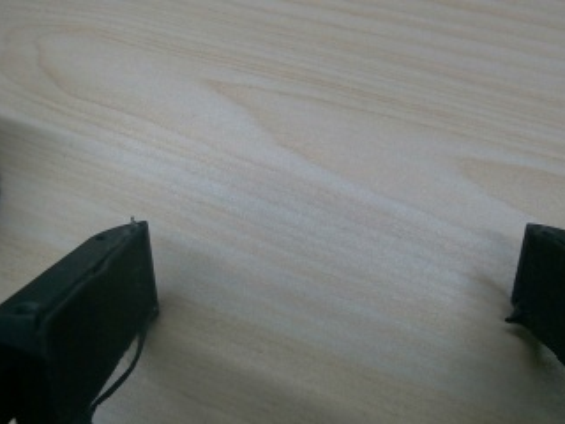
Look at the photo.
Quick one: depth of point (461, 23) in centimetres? 14.7
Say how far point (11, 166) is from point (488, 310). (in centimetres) 14.6
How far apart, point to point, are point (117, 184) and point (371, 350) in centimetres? 8.7
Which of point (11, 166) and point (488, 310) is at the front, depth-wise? point (488, 310)
